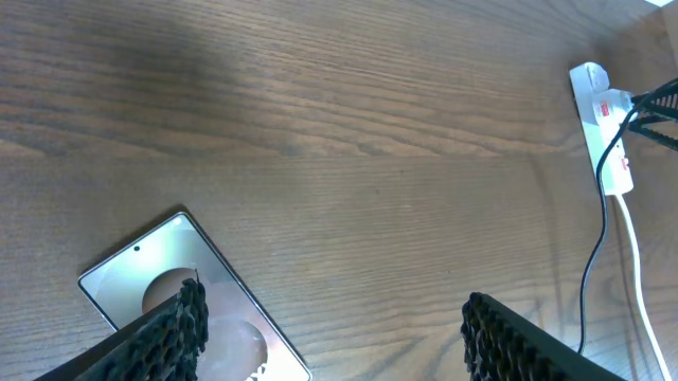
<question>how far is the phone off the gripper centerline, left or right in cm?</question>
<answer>left: 13.6cm</answer>
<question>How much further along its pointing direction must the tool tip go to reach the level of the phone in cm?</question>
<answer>10.6cm</answer>
